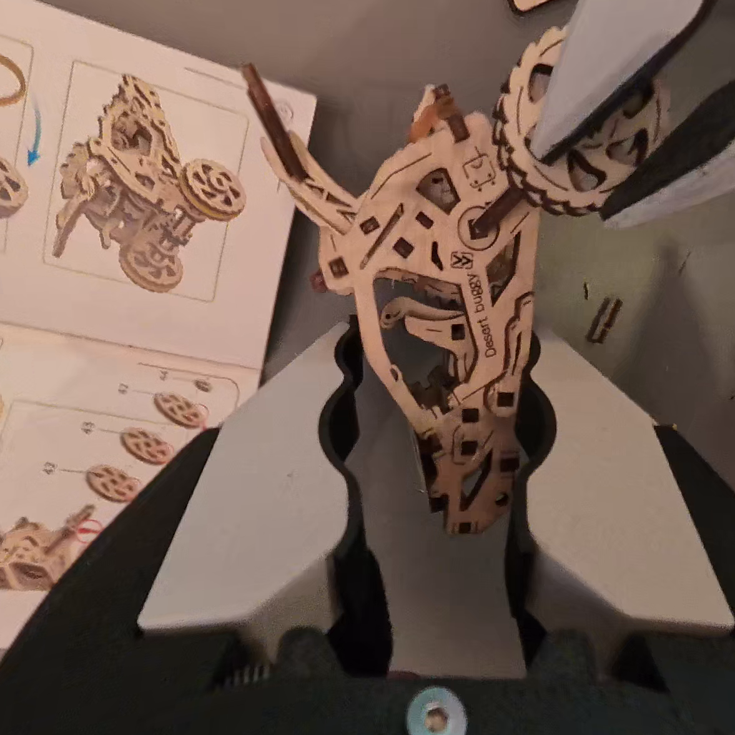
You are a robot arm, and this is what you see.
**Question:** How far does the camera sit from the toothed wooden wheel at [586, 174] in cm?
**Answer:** 8.9 cm.

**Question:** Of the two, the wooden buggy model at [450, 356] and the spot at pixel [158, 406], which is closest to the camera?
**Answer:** The wooden buggy model at [450, 356].

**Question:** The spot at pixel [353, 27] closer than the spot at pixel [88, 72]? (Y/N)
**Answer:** N.

